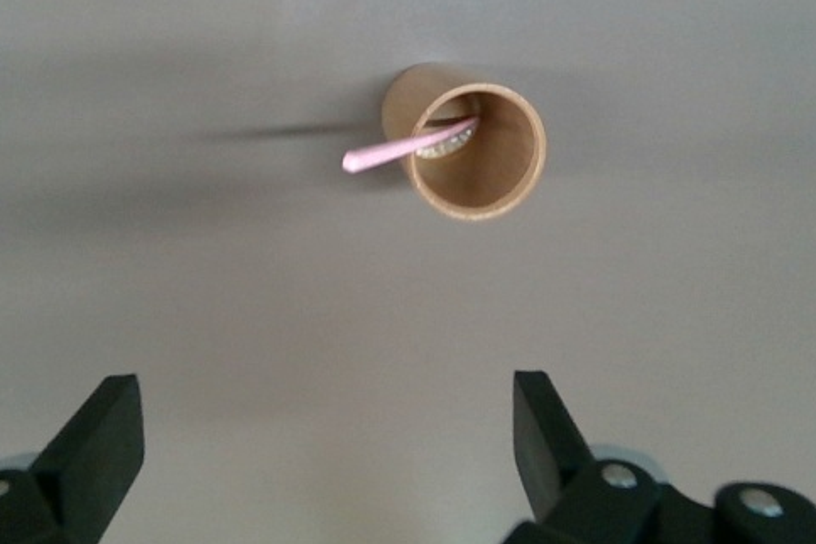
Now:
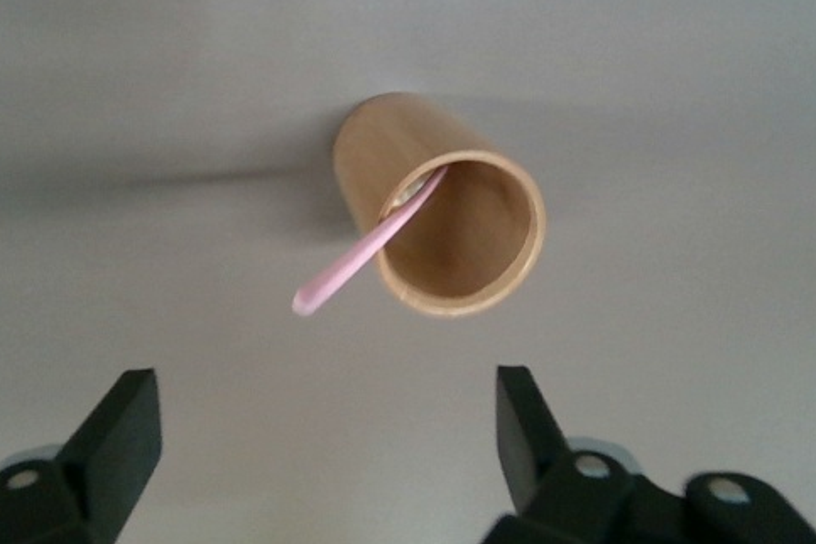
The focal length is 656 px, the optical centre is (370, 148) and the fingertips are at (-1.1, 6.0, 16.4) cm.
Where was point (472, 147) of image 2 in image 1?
[484, 81]
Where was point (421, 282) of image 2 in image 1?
[448, 197]
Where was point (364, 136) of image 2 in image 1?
[404, 90]
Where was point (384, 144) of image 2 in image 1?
[418, 89]
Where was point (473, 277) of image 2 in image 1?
[490, 193]
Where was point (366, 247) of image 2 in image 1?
[397, 143]
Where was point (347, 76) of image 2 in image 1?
[391, 49]
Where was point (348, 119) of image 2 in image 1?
[393, 83]
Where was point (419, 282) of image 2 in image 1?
[446, 197]
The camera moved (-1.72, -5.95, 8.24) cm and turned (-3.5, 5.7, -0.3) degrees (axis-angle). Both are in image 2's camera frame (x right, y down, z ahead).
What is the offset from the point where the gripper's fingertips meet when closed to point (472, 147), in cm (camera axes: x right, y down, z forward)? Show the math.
Same point in image 1: (484, 81)
Lens distortion: small
With the camera's turn undone = (484, 81) rotated by (3.5, -5.7, 0.3) degrees = (419, 42)
Disparity in y = 42 - 147 = -105 px
Pixels from centre = 42 - 148 = -106 px
Depth = (focal length · move down - pixels from centre · move ahead) / disparity = (656 · (-5.95) - (-106) · 8.24) / (-105) = (-3903.2 - (-873.44)) / (-105) = -3029.76 / (-105) = 28.9 cm
Right of the camera = (x - centre x) · depth / focal length = (472 - 370) · 28.9 / 656 = 4.5 cm
Down from the camera = (y - centre y) · depth / focal length = (147 - 148) · 28.9 / 656 = 0.0 cm
Offset = (right, down, depth) - fingertips = (4.5, 0.0, 28.9) - (-1.1, 6.0, 16.4) = (5.6, -6.0, 12.5) cm
Would the fingertips close on that exact spot? no
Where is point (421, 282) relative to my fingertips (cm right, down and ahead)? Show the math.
Same point in image 1: (448, 197)
Lens distortion: small
With the camera's turn undone = (448, 197) rotated by (3.5, -5.7, 0.3) degrees = (382, 157)
Disparity in y = 157 - 282 = -125 px
Pixels from centre = 157 - 148 = 9 px
Depth = (focal length · move down - pixels from centre · move ahead) / disparity = (656 · (-5.95) - 9 · 8.24) / (-125) = (-3903.2 - 74.16) / (-125) = -3977.36 / (-125) = 31.8 cm
Right of the camera = (x - centre x) · depth / focal length = (421 - 370) · 31.8 / 656 = 2.5 cm
Down from the camera = (y - centre y) · depth / focal length = (282 - 148) · 31.8 / 656 = 6.5 cm
Offset = (right, down, depth) - fingertips = (2.5, 6.5, 31.8) - (-1.1, 6.0, 16.4) = (3.6, 0.5, 15.4) cm
Would the fingertips close on that exact spot? no
